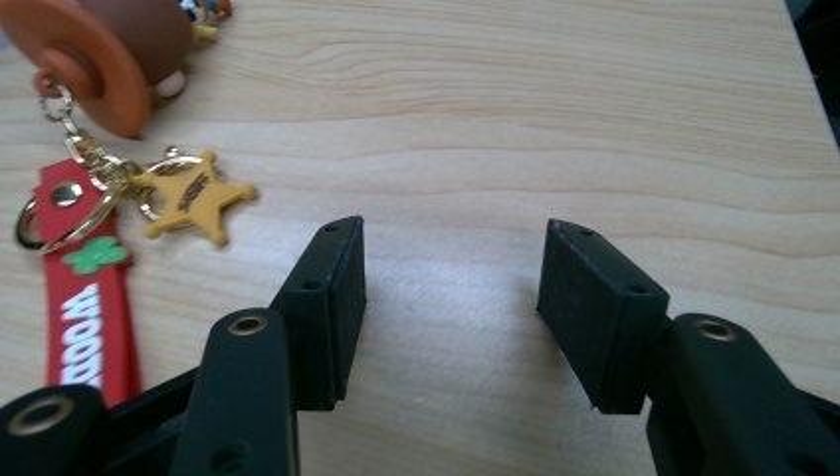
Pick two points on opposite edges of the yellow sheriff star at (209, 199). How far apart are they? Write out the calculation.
Real size: about 2.5 cm
Opposite edges: (161, 216), (252, 185)
Apparent size = sqrt((252 - 161)^2 + (216 - 185)^2) = 96 px
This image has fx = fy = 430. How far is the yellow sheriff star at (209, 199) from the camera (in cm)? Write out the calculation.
Distance = focal length * real size / apparent size = 430 * 2.5 / 96 = 11.2 cm
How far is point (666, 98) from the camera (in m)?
0.149
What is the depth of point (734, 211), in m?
0.126
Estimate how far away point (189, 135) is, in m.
0.135
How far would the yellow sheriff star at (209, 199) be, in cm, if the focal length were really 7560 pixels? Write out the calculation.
Distance = focal length * real size / apparent size = 7560 * 2.5 / 96 = 196.9 cm
